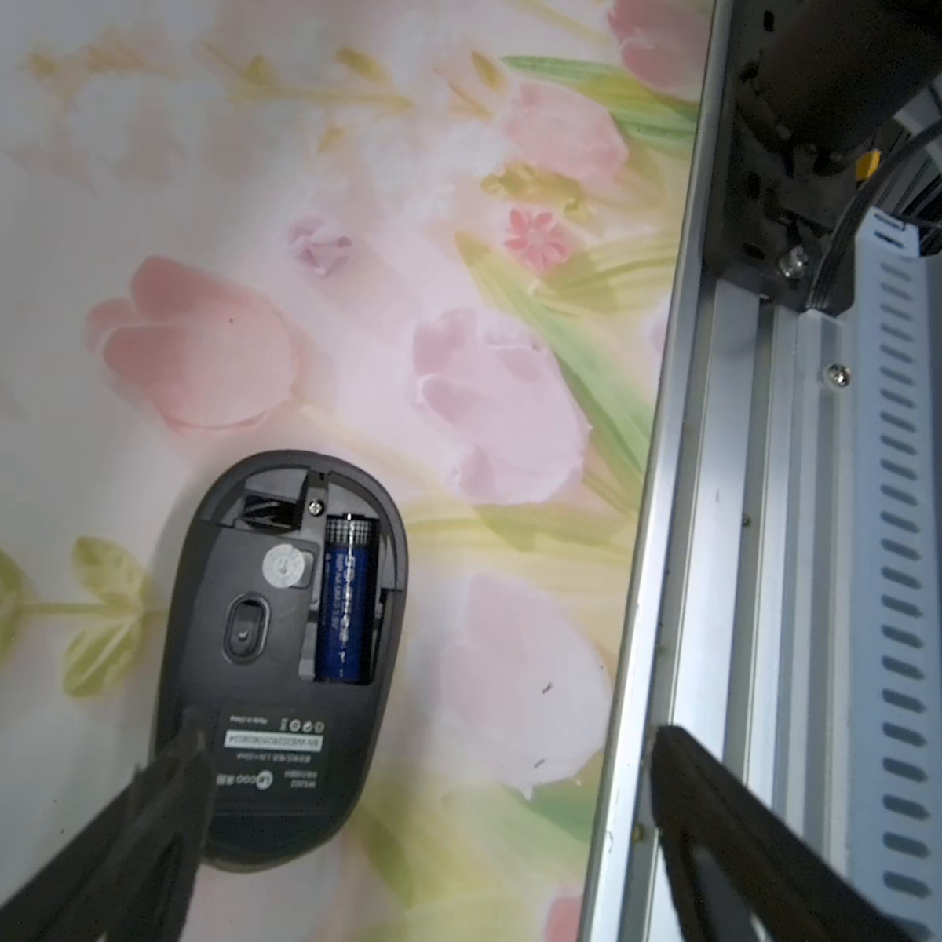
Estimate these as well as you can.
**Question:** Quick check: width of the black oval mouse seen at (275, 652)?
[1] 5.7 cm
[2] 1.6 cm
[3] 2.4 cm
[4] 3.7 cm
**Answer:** [1]

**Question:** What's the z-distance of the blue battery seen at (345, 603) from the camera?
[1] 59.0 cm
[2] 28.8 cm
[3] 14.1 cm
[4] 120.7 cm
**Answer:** [3]

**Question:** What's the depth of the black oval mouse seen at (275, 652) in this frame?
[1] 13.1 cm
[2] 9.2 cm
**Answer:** [1]

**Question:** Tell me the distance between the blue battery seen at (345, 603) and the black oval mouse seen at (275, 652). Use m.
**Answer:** 0.020 m.

